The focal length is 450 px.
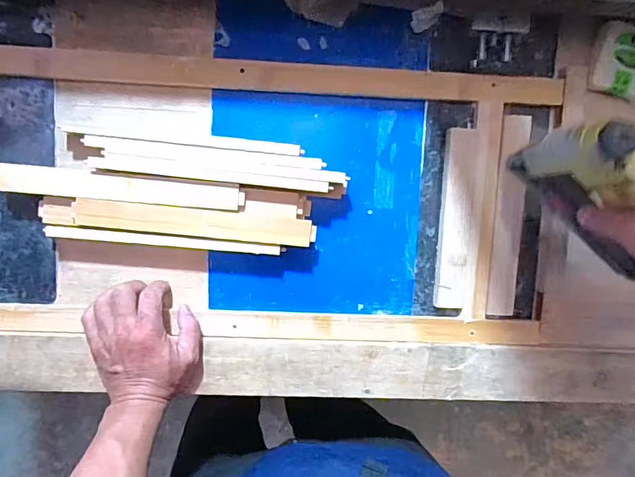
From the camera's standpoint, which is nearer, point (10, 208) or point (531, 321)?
point (10, 208)

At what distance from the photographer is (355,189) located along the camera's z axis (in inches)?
20.06

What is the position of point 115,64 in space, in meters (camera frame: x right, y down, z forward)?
(-0.216, -0.186, 0.474)

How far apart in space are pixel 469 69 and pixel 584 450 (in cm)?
141.4

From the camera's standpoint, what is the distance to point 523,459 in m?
1.39

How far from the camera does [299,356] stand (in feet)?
1.64

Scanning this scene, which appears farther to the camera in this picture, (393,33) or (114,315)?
(393,33)

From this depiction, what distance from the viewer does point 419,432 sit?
1334mm

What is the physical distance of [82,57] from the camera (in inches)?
18.40

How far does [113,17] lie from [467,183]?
0.43 meters

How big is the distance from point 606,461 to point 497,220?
1353 mm

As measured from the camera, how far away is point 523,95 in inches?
20.10

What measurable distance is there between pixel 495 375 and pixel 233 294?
317 millimetres

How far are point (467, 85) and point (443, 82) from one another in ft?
0.08

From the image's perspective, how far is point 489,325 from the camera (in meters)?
0.52

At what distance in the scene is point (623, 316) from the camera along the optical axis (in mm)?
534

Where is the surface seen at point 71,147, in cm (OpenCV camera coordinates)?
(-26.8, -9.9, 47.8)

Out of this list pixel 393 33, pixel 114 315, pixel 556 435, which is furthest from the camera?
pixel 556 435

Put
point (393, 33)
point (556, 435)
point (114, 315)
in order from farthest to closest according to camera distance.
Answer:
1. point (556, 435)
2. point (393, 33)
3. point (114, 315)

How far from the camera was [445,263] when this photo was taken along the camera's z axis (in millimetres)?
512

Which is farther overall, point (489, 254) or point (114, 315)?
point (489, 254)

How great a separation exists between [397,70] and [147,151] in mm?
289

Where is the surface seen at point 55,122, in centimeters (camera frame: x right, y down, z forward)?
(-28.4, -12.5, 47.4)
